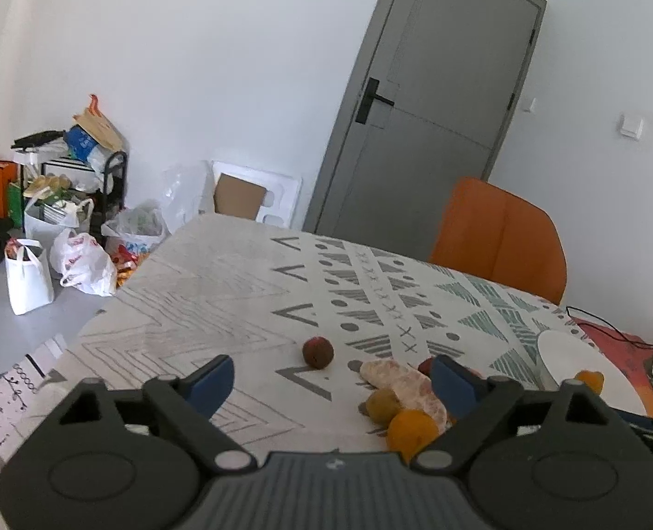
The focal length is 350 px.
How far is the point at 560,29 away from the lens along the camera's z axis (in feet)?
3.752

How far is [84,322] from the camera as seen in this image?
1082 mm

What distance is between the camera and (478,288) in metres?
0.540

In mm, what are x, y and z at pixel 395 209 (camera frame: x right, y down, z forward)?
(360, -294, 1772)

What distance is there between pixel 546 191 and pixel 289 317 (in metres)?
1.427

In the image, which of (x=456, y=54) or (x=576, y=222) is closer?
(x=576, y=222)

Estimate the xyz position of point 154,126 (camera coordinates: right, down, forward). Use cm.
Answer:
(-86.3, -70.0, 147.3)

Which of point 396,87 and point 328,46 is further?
point 396,87

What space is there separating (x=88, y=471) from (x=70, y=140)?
1.814 m

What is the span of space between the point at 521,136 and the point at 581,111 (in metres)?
0.425

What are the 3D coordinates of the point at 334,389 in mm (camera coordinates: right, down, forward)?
(6, 97, 256)

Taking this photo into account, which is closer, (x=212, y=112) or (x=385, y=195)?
(x=212, y=112)

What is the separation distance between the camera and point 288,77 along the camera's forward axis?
1.446 meters

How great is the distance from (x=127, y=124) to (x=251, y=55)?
713 mm

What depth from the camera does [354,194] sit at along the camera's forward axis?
1726 mm

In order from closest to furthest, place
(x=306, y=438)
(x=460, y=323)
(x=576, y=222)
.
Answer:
(x=306, y=438)
(x=460, y=323)
(x=576, y=222)

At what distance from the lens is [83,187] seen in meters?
1.354

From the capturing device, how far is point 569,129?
1.141 m

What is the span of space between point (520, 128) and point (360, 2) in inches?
40.24

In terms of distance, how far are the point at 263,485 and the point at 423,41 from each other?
1.821 meters

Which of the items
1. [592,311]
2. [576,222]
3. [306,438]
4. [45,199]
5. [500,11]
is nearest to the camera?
[306,438]

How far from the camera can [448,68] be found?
4.768 ft

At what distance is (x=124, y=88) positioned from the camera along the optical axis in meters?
1.356
